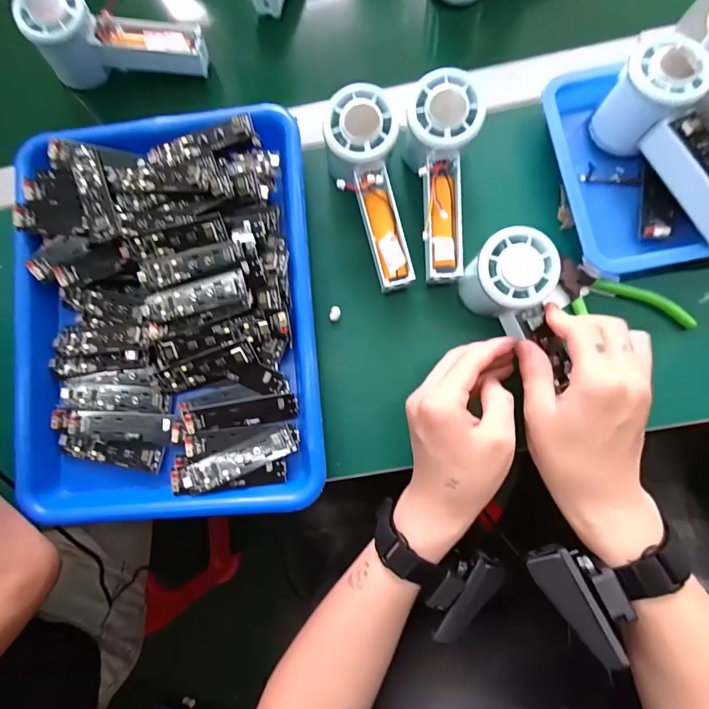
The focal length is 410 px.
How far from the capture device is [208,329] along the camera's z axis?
1.052 ft

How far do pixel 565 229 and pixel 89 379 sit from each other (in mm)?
428

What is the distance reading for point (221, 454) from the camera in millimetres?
323

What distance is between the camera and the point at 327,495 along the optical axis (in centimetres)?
41.6

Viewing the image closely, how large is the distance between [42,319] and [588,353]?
42.7 centimetres

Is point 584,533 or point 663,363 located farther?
point 663,363

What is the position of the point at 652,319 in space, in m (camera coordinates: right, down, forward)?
(0.247, -0.028, 0.364)

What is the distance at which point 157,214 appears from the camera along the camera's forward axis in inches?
13.26

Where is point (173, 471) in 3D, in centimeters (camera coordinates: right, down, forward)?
(-14.7, 9.5, 31.8)

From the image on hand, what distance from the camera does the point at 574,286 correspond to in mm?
357

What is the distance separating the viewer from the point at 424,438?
0.946ft

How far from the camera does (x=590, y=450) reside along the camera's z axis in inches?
10.68

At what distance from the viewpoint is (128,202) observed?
1.120 feet

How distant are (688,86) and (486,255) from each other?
0.609 ft

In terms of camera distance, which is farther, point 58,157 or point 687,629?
point 58,157

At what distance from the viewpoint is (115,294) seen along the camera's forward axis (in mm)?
347

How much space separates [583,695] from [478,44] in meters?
0.910

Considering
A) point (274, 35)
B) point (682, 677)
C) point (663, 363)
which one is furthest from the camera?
point (274, 35)

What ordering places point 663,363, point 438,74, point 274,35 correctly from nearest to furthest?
point 438,74
point 663,363
point 274,35

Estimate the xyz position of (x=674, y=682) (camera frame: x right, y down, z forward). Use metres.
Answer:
(0.195, 0.202, 0.256)

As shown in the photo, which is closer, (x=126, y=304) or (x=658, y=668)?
(x=658, y=668)

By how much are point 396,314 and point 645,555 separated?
0.239m

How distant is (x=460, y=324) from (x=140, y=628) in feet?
2.017
